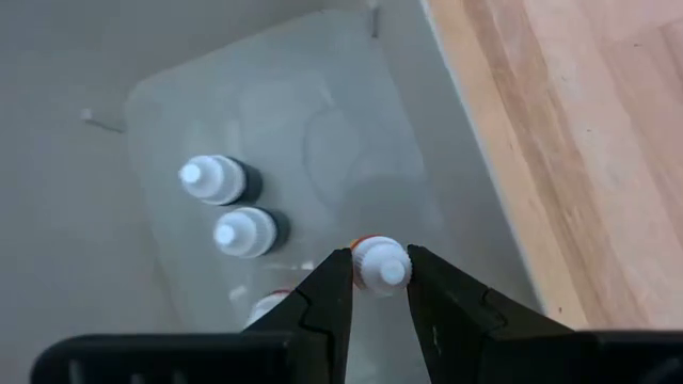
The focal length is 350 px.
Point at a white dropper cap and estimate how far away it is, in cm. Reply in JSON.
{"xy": [382, 267], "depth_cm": 8.9}
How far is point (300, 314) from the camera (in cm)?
6.4
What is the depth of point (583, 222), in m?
0.143
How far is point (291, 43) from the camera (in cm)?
15.1
